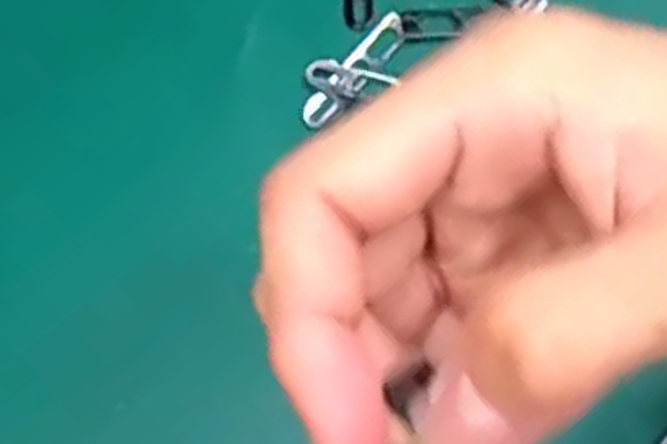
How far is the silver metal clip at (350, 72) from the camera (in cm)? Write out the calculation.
Opposite edges: (301, 107), (404, 41)
True size: about 3.6 cm
Size in pixels = sqrt((404 - 301)^2 + (107 - 41)^2) = 122 px
Focal length: about 1100 px
Depth = focal length * true size / size in pixels = 1100 * 3.6 / 122 = 32.5 cm
